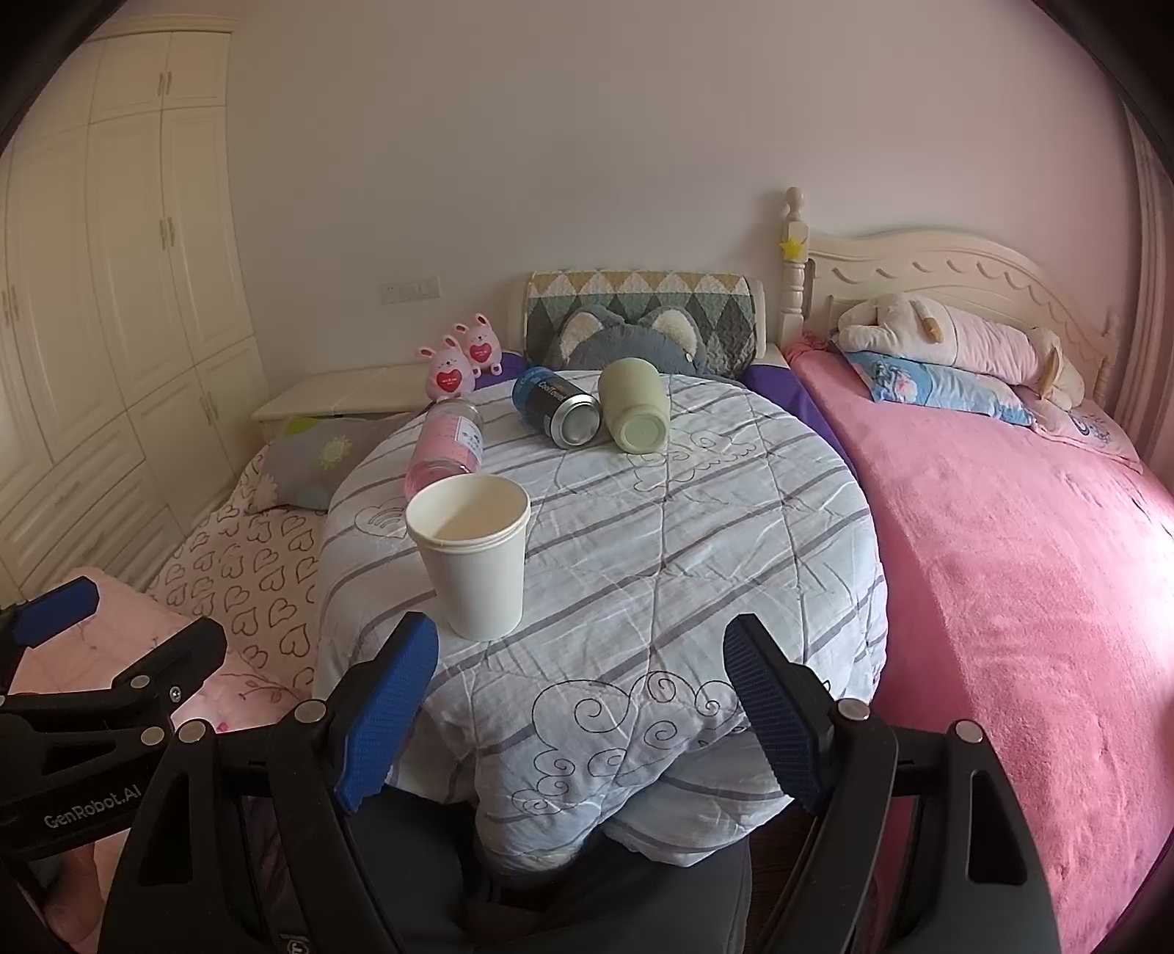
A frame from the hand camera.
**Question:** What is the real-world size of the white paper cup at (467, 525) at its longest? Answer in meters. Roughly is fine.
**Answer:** I'd guess 0.10 m.

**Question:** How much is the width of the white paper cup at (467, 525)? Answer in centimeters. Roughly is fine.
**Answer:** It's about 6 cm across.

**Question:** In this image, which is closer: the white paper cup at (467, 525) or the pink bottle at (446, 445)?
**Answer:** The white paper cup, by the look of it.

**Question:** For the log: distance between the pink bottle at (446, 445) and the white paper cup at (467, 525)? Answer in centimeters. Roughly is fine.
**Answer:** Just about 15 cm.

